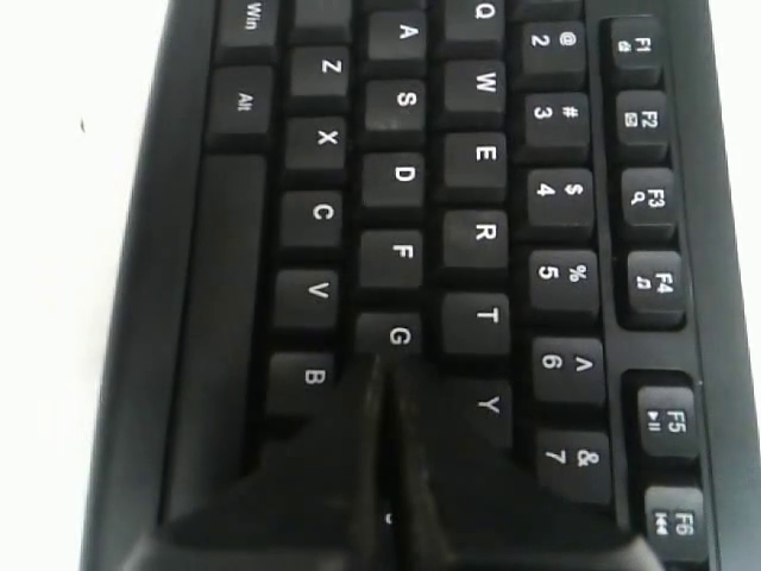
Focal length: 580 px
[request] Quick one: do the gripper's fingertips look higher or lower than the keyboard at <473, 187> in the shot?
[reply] Lower
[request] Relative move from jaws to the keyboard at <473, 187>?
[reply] Right: 2.0 cm, up: 4.2 cm and forward: 3.2 cm
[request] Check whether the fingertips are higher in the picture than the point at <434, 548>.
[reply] Yes
